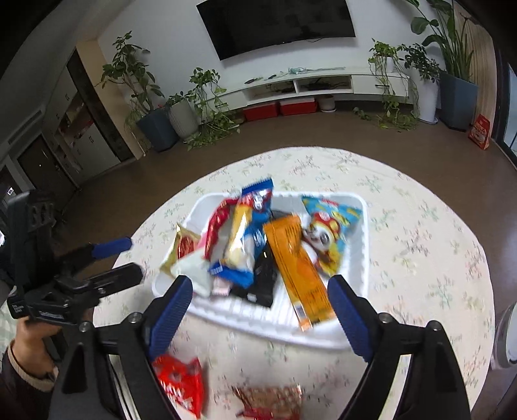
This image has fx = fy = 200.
How far away does the white tray sit from the point where this was shot?
Options: 7.3 inches | 26.8 inches | 14.0 inches
7.3 inches
depth from camera for the floral cloth at (412, 239)
Options: 1.2 inches | 2.2 inches | 7.6 inches | 4.1 inches
7.6 inches
How far should the jaws open to grab the orange pack at (304, 285)?
Options: 2.6 inches | 0.7 inches | 0.3 inches | 1.3 inches
1.3 inches
Along the viewing direction, how far away is the orange pack at (304, 285)?
Options: 3.4 inches | 32.4 inches | 15.2 inches | 7.2 inches
7.2 inches
